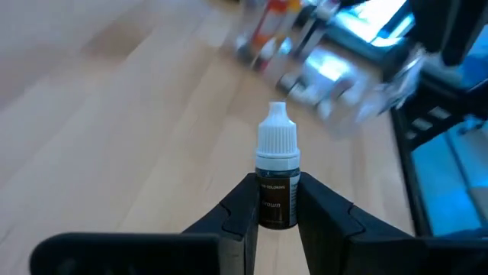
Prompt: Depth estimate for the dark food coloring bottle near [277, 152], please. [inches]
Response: Roughly 3.6in from the viewpoint.

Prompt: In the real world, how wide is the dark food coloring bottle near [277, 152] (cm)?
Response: I'd say 1.7cm.

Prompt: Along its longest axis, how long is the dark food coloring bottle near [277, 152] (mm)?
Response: 48mm, roughly.

